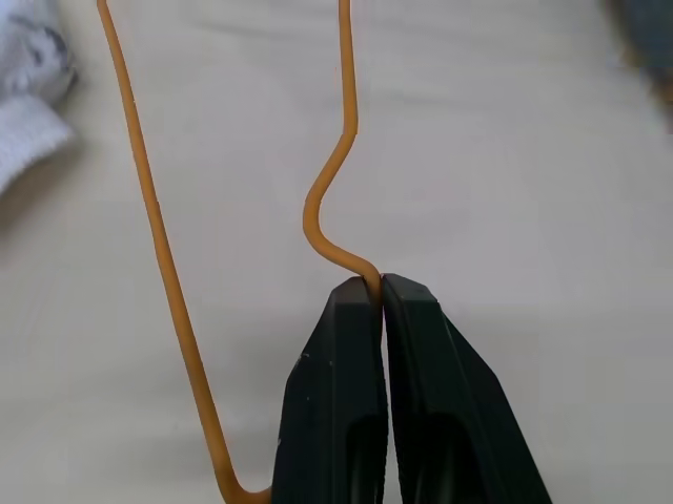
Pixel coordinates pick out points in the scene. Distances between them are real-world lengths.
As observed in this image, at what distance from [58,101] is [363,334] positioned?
0.184m

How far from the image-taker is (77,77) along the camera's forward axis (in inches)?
7.34

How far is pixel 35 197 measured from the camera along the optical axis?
0.159m

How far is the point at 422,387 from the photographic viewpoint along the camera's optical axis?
0.063 metres

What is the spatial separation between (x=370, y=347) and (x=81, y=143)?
16.5cm

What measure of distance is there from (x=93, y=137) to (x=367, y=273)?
5.79 inches

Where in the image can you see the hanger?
(333, 173)

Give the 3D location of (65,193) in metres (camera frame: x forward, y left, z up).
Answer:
(0.162, 0.106, 0.023)

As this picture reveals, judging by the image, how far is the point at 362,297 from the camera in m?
0.083

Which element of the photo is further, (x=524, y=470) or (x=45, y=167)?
(x=45, y=167)

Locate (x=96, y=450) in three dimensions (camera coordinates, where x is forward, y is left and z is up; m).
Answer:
(0.128, 0.074, -0.063)

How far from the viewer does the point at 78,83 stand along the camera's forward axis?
18.5cm

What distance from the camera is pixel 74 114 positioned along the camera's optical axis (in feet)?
0.582

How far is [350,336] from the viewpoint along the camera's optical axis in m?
0.071

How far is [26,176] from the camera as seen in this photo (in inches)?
6.44
